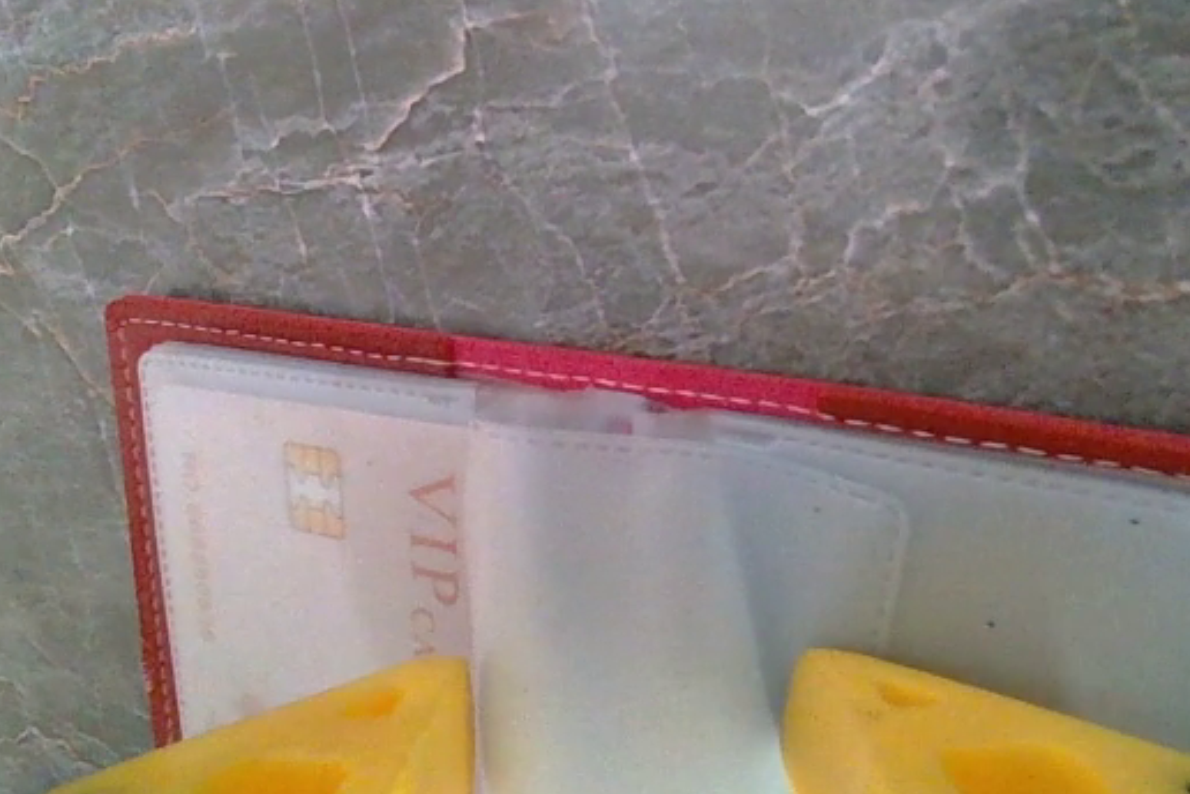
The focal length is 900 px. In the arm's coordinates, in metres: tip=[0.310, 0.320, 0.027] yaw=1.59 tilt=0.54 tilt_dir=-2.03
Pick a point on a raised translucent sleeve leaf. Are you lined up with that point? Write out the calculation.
Raised translucent sleeve leaf: pixel (623, 615)
Going straight down, the gripper lands at: (649, 676)
Gap right in the picture ≈ -0.003 m
Gap up in the picture ≈ 0.007 m
Picture right, in the arm's axes = (cos(yaw), sin(yaw)) = (cos(1.59), sin(1.59)) = (-0.019, 1.000)
Picture up, in the arm's axes = (-sin(yaw), cos(yaw)) = (-1.000, -0.019)
Move = gap right × picture right + gap up × picture up = -0.003 × (-0.019, 1.000) + 0.007 × (-1.000, -0.019) = (-0.007, -0.003) m
Goal = tip + move = (0.310, 0.320) + (-0.007, -0.003) = (0.303, 0.317) m
Length of the move = √((-0.007)² + (-0.003)²) = 0.008 m
Lined up (within 0.02 m)? 0.008 < 0.02, so yes
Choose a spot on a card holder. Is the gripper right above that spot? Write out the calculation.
Card holder: pixel (277, 333)
Going straight down, the gripper lands at: (649, 676)
Gap right in the picture ≈ -0.055 m
Gap up in the picture ≈ 0.032 m
Picture right, in the arm's axes = (cos(yaw), sin(yaw)) = (cos(1.59), sin(1.59)) = (-0.019, 1.000)
Picture up, in the arm's axes = (-sin(yaw), cos(yaw)) = (-1.000, -0.019)
Move = gap right × picture right + gap up × picture up = -0.055 × (-0.019, 1.000) + 0.032 × (-1.000, -0.019) = (-0.031, -0.056) m
Goal = tip + move = (0.310, 0.320) + (-0.031, -0.056) = (0.279, 0.264) m
Length of the move = √((-0.031)² + (-0.056)²) = 0.064 m
Lined up (within 0.02 m)? 0.064 ≥ 0.02, so no
